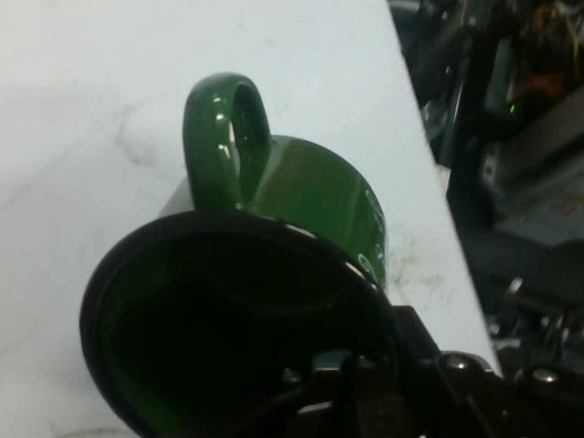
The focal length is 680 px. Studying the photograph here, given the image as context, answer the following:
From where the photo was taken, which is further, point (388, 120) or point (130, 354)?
point (388, 120)

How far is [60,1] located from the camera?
328 mm

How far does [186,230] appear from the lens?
14.8 cm

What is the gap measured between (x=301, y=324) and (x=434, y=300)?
0.442 ft

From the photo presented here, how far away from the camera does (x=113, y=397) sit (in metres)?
0.18

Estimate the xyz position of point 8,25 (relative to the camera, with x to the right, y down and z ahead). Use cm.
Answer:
(-13.2, -9.0, 31.7)

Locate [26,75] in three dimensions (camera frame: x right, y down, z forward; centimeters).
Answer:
(-12.1, -6.6, 31.1)

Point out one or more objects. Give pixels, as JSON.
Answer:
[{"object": "green mug", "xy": [290, 203]}]

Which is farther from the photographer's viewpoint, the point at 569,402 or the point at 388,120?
the point at 388,120

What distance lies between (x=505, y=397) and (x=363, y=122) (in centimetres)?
23.9

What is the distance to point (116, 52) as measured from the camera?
1.069 ft

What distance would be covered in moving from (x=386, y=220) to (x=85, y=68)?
0.16 metres

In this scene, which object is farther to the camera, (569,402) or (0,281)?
(0,281)

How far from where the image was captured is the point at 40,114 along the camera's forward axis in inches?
12.05

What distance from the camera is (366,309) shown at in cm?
15.6

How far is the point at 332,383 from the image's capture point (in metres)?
0.14

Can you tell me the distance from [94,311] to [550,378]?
0.333 feet

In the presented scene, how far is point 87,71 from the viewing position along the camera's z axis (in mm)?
319
